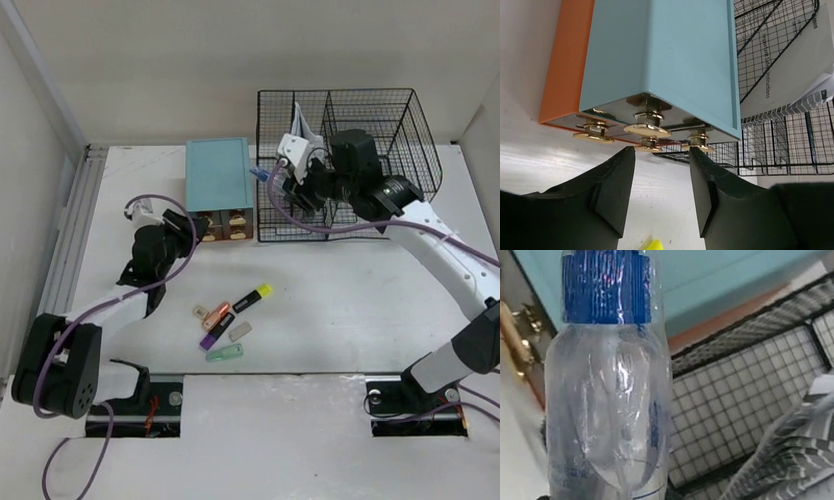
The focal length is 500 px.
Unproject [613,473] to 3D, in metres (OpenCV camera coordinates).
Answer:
(-0.013, 0.024, 0.119)

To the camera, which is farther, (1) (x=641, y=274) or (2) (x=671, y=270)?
(2) (x=671, y=270)

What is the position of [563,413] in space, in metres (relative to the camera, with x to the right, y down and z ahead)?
(-0.025, 0.009, 0.118)

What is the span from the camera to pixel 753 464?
0.881 ft

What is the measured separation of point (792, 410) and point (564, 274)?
0.469ft

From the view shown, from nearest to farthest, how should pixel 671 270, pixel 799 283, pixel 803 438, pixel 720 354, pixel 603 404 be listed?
1. pixel 603 404
2. pixel 803 438
3. pixel 671 270
4. pixel 720 354
5. pixel 799 283

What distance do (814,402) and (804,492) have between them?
6.4 centimetres

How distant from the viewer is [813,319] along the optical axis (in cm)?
51.8

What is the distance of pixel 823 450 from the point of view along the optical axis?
22.4 centimetres

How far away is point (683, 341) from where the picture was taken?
38.3 centimetres

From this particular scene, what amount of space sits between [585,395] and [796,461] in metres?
0.145

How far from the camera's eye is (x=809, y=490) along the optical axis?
26.2 cm

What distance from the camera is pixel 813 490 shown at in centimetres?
26.0

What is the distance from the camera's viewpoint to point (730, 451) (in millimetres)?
458

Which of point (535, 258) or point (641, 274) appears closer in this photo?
point (641, 274)

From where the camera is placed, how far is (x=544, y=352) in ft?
1.004

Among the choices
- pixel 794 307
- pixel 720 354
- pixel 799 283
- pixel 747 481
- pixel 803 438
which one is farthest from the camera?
pixel 799 283

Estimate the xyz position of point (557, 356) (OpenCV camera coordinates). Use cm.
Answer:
(-2.6, -0.4, 11.9)

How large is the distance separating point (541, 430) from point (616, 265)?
0.961 feet

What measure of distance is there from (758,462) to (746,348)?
24.2 cm

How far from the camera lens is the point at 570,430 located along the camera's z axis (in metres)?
0.117

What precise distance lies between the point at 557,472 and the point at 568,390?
22 mm

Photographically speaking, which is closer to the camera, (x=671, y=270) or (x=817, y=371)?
(x=671, y=270)
